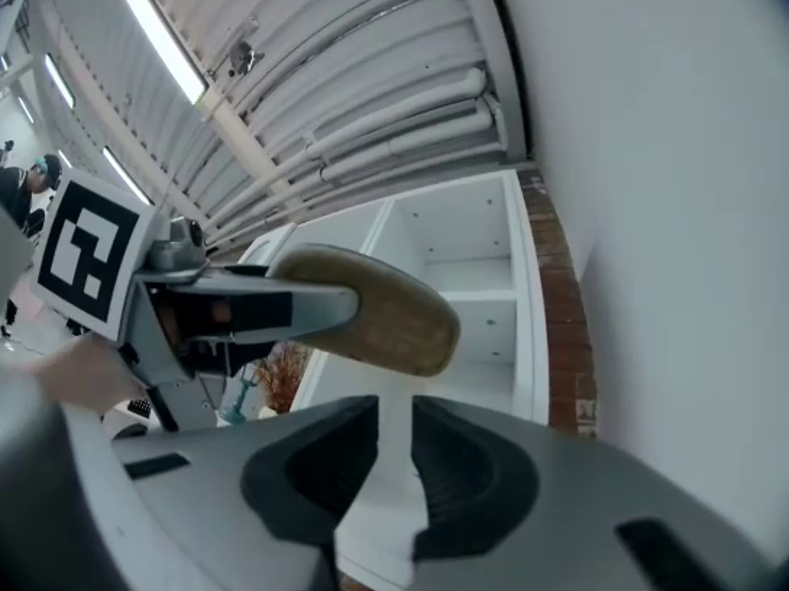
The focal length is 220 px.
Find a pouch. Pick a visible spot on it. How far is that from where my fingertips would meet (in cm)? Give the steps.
Where the fingertips would meet: at (378, 387), depth ≈ 10.7 cm
Pouch: at (378, 307), depth ≈ 14.3 cm
Forward = object depth − fingertip depth = 14.3 − 10.7 = 3.6 cm
Right of the fingertips ≈ -0.2 cm
Down from the fingertips ≈ -3.8 cm
Straight-line distance = √(forward² + right² + down²) = √(3.6² + (-0.2)² + (-3.8)²) = 5.2 cm
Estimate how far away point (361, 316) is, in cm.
14.0
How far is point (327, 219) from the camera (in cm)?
65.9
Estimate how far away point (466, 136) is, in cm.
88.3
